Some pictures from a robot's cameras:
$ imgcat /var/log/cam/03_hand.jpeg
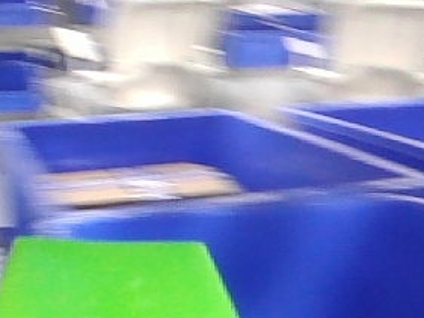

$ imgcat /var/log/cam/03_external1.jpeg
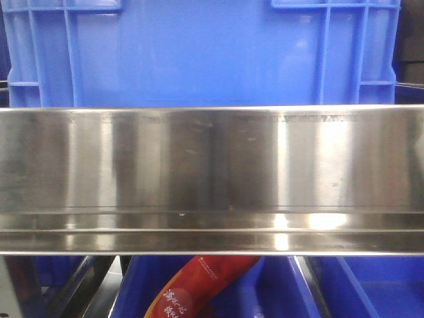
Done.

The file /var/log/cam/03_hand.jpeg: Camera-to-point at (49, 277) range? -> About 10.2 cm.
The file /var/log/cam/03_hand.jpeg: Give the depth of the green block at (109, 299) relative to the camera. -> About 9.7 cm.
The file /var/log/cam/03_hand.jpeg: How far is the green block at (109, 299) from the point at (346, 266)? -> About 58.3 cm.
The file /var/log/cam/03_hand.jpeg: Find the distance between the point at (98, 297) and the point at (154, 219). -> About 46.7 cm.
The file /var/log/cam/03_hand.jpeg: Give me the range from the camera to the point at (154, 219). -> About 56.2 cm.
